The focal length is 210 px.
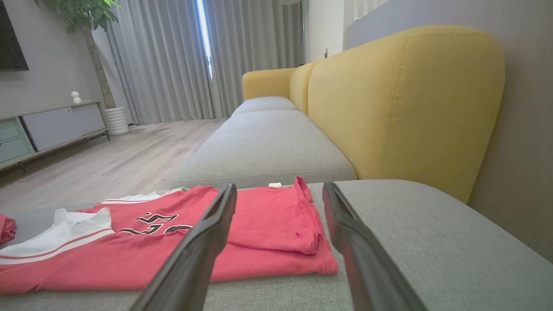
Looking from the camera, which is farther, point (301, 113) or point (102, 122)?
point (102, 122)

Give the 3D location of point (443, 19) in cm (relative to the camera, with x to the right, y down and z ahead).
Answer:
(54.3, -50.0, 66.2)

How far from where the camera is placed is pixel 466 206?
36.4 cm

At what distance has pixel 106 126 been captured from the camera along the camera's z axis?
101.53 inches

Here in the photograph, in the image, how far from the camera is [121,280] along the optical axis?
0.730 ft

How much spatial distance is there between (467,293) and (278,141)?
0.629 metres

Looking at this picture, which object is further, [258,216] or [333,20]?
[333,20]

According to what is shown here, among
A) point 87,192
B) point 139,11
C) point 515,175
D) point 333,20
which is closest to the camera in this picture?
point 515,175

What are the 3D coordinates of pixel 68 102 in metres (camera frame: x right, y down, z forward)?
(-2.437, -0.824, 2.384)

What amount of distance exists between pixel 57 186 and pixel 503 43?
234.9 cm

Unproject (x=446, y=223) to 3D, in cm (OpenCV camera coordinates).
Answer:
(24.5, 7.2, 30.3)

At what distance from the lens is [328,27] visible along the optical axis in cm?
186.7

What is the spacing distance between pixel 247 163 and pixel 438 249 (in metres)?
0.484

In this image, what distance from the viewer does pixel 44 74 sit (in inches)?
83.30

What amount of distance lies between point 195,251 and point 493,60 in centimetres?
69.0

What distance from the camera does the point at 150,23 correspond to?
302.4cm

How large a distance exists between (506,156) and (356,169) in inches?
13.97

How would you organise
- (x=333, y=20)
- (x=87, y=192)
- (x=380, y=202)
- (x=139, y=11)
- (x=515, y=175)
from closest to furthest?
(x=380, y=202) → (x=515, y=175) → (x=87, y=192) → (x=333, y=20) → (x=139, y=11)

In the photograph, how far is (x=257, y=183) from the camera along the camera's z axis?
0.582 meters

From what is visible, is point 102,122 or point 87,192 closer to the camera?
point 87,192

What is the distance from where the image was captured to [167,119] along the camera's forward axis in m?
3.580

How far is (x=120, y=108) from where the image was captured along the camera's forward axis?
283.6cm

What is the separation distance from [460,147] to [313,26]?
258.2 cm
